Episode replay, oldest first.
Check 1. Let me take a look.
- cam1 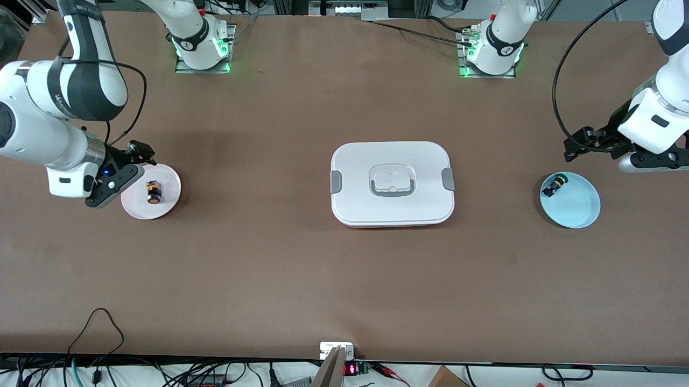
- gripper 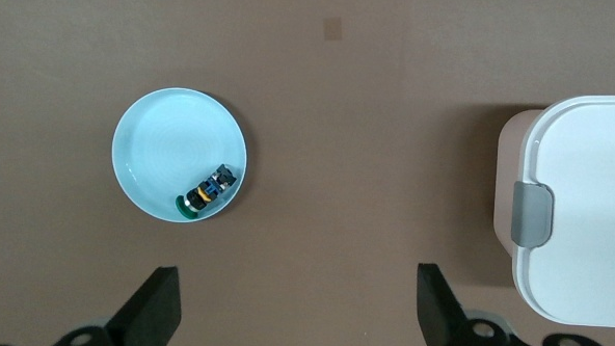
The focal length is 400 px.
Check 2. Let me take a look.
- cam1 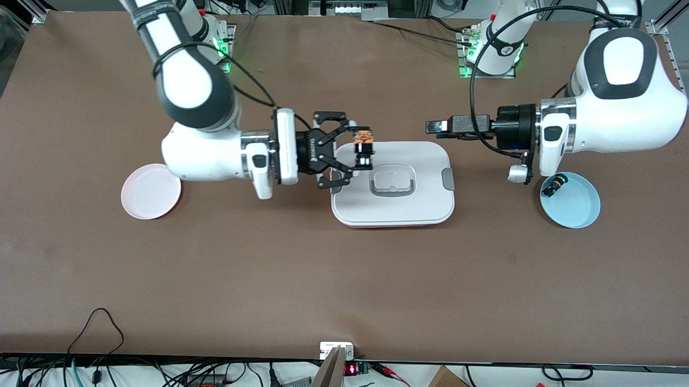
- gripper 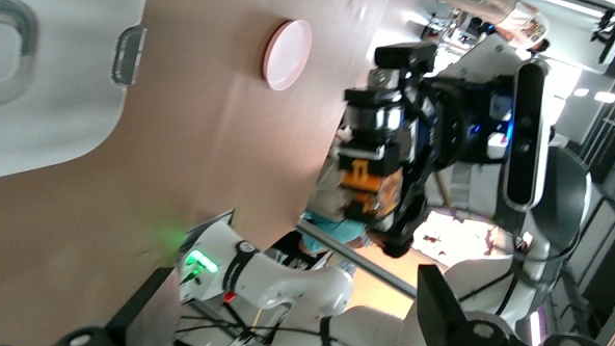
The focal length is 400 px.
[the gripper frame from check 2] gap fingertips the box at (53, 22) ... 12.9 in.
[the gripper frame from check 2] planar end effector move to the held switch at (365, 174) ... Right by 1.5 in / up by 0.6 in.
